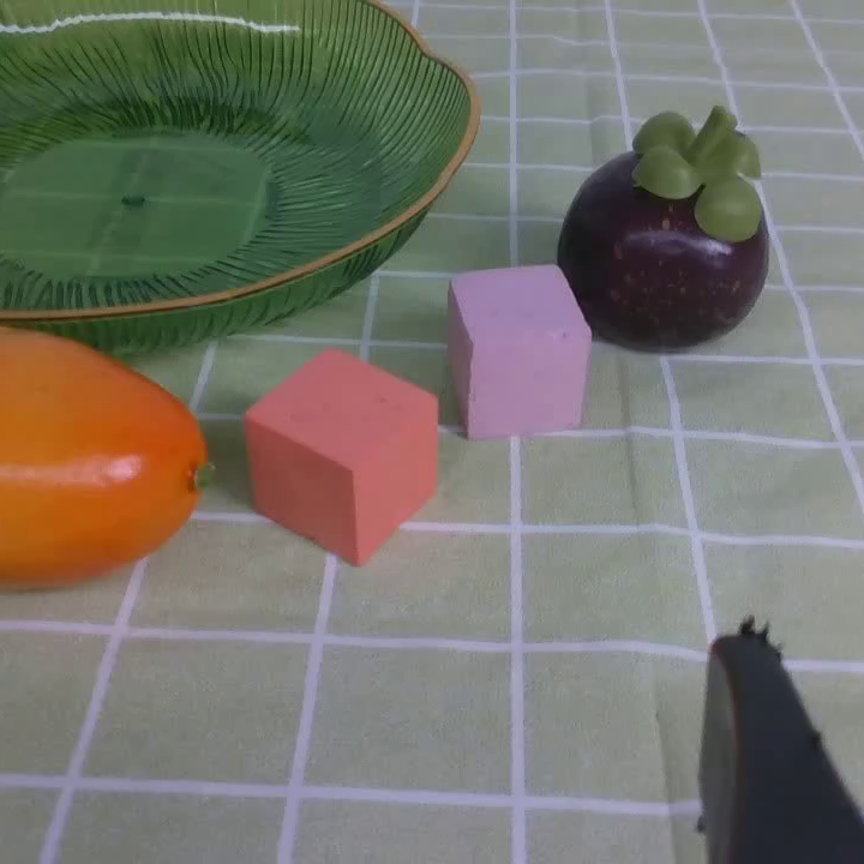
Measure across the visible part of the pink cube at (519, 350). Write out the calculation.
True size ~ 4.8 cm
Edges: (513, 267), (527, 435)
Size in pixels = sqrt((527 - 513)**2 + (435 - 267)**2) = 169 px
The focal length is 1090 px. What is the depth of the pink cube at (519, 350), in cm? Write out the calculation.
Distance from the camera = focal length * true size / size in pixels = 1090 * 4.8 / 169 = 31.0 cm
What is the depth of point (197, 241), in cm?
38.7
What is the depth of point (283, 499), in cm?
28.3
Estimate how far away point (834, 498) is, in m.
0.298
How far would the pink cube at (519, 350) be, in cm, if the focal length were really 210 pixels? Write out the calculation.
Distance from the camera = focal length * true size / size in pixels = 210 * 4.8 / 169 = 6.0 cm
